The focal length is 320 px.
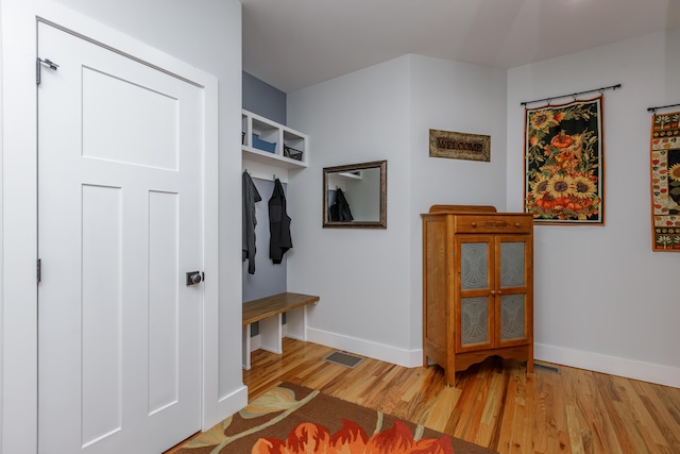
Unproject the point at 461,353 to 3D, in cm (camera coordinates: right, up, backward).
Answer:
(90, -93, -236)

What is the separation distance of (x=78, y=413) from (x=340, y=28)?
2.69 meters

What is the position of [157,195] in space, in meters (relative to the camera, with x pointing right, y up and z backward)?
(-0.92, 0.16, -1.62)

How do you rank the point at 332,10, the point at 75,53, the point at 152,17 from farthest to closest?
the point at 332,10 > the point at 152,17 > the point at 75,53

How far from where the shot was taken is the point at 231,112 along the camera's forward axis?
200 cm

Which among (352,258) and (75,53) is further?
(352,258)

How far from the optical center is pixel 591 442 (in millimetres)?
1725

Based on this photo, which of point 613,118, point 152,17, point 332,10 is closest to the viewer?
point 152,17

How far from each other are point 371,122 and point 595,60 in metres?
1.87

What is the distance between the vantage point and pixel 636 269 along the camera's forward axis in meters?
2.46

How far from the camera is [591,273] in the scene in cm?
262

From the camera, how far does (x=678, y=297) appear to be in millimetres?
2328

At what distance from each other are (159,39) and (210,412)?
205 cm

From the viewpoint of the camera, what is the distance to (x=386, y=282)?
9.29 feet

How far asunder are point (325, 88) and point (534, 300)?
2789mm

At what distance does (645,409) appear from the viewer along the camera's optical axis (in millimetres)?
2033

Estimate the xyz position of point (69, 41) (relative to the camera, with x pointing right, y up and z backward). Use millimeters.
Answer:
(-1119, 765, -1321)

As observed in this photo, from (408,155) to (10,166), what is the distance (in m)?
2.38

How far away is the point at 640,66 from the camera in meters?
2.46

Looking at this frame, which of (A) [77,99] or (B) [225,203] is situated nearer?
(A) [77,99]

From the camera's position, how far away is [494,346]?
2.43m

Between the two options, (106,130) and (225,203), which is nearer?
(106,130)

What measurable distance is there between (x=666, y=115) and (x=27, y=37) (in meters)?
3.78
